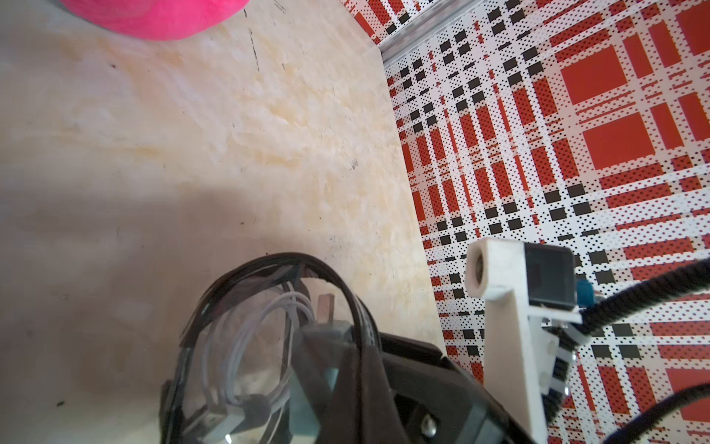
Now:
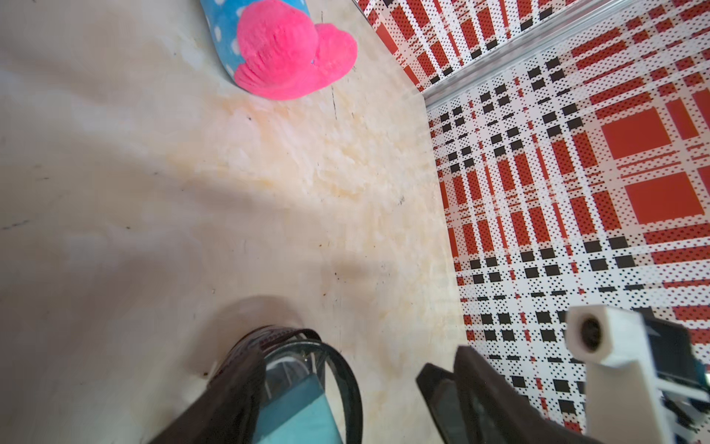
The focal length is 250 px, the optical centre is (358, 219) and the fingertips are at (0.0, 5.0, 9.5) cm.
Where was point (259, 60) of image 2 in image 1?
out of view
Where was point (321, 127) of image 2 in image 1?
[236, 80]
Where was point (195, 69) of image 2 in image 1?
out of view
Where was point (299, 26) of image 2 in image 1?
out of view
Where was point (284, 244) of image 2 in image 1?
[185, 226]
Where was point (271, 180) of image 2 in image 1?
[157, 148]
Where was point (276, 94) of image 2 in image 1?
[144, 29]
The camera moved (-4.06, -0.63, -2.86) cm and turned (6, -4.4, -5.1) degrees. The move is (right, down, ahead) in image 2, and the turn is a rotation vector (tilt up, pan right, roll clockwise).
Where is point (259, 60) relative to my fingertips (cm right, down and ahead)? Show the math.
In image 1: out of view, so can't triangulate
Estimated depth ≈ 14.7 cm
Right of the camera ≈ -5.9 cm
Down from the camera ≈ -8.8 cm
Offset = (right, down, depth) - fingertips = (-5.9, -8.8, 14.7) - (0.0, 5.0, 9.5) = (-5.9, -13.8, 5.2) cm
Between the fingers? no
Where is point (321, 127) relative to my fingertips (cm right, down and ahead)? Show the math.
In image 1: (236, 80)
Lens distortion: small
With the camera's turn undone = (236, 80) rotated by (-6, 4.4, 5.1) degrees = (275, 108)
Disparity in x = 275 - 321 = -46 px
Pixels from centre = 275 - 358 = -83 px
Depth = (focal length * move right - pixels from centre * move ahead) / disparity = (250 * (-4.06) - (-83) * (-2.86)) / (-46) = (-1015 - 237.38) / (-46) = -1252.38 / (-46) = 27.2 cm
Right of the camera ≈ -4.0 cm
Down from the camera ≈ -9.4 cm
Offset = (right, down, depth) - fingertips = (-4.0, -9.4, 27.2) - (0.0, 5.0, 9.5) = (-4.0, -14.4, 17.7) cm
Between the fingers? no
